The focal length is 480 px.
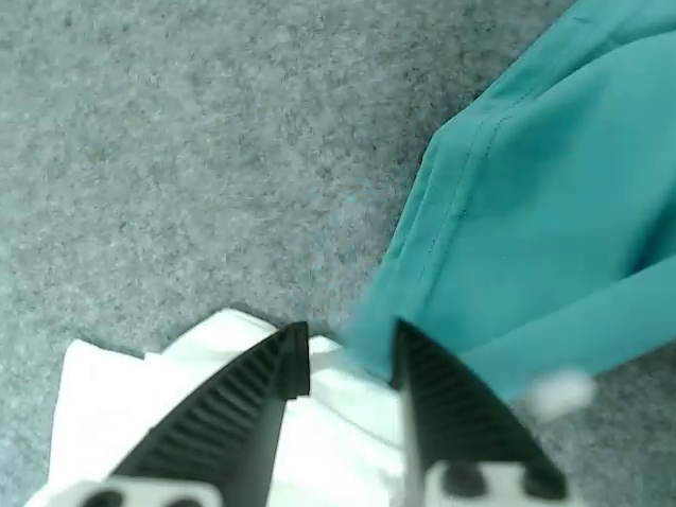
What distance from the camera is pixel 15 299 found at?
9.69 inches

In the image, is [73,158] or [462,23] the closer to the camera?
[462,23]

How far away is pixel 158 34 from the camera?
0.729 feet

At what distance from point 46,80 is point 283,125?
12.2cm

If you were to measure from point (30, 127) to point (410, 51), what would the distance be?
18.7cm

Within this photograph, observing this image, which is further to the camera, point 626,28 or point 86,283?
point 86,283

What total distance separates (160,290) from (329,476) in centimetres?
11.6

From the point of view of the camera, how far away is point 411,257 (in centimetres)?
19.4

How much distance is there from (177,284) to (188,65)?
0.102 metres

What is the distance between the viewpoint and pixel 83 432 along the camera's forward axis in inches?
9.32

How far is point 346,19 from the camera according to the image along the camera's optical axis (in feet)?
0.681

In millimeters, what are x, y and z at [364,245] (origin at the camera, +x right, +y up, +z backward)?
(12, 4, -213)

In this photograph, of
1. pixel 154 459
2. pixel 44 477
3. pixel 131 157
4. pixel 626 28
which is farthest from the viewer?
pixel 44 477

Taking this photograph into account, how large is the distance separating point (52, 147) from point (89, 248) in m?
0.053

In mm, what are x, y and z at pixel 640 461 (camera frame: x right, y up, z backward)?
(127, -87, -200)

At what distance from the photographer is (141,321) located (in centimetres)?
23.4

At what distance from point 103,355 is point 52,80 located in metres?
0.137

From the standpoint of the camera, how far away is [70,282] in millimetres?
240

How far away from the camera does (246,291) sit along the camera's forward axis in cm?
22.3

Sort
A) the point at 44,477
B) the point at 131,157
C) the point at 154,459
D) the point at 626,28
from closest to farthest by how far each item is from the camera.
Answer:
the point at 154,459
the point at 626,28
the point at 131,157
the point at 44,477

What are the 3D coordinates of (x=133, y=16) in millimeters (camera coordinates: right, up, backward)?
(-95, 110, -224)

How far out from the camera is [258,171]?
0.219m

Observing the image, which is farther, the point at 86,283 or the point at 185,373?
the point at 86,283
